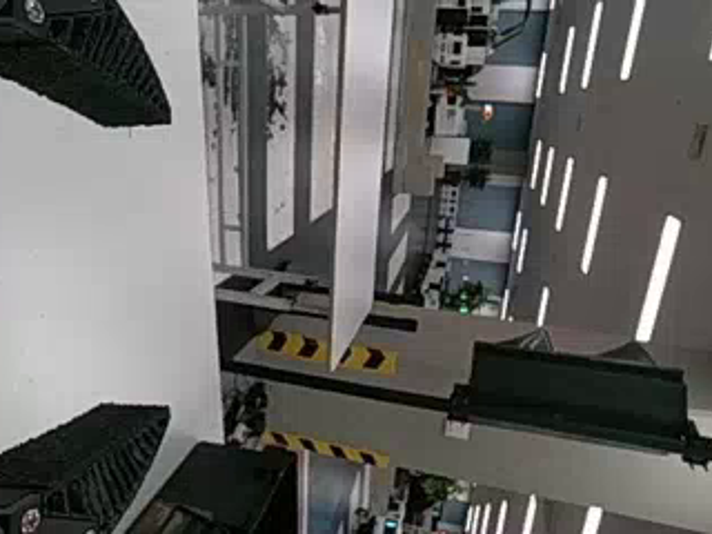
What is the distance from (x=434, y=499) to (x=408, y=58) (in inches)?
313.62

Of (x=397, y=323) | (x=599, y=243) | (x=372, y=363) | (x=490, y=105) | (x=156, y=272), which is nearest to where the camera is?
(x=156, y=272)

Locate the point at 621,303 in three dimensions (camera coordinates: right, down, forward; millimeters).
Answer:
(2665, 369, 4853)

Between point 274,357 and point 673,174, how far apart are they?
3.606m

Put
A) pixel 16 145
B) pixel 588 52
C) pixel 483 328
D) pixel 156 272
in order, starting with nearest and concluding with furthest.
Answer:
pixel 16 145 < pixel 156 272 < pixel 483 328 < pixel 588 52

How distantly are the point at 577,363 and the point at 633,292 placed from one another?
3.400 metres

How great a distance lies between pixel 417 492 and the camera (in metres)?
9.802

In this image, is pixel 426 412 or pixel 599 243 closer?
pixel 426 412

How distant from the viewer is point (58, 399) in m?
0.435

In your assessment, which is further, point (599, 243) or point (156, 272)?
point (599, 243)

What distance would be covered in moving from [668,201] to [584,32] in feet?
16.237

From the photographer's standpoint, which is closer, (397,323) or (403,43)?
(397,323)

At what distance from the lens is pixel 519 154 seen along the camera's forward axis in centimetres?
1152.3

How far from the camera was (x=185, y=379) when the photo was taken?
2.113 ft

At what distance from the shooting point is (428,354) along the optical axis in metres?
2.786

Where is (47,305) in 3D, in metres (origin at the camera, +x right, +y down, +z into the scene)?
(-0.266, 0.034, 0.410)

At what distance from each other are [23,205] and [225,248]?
5.779 ft

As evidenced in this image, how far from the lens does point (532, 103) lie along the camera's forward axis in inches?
432.12

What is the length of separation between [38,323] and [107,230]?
0.359 feet

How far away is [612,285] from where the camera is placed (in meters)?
5.155

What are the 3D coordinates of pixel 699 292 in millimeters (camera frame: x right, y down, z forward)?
(2402, 180, 3378)

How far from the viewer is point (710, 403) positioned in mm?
2360

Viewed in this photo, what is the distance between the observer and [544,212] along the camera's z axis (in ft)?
29.815
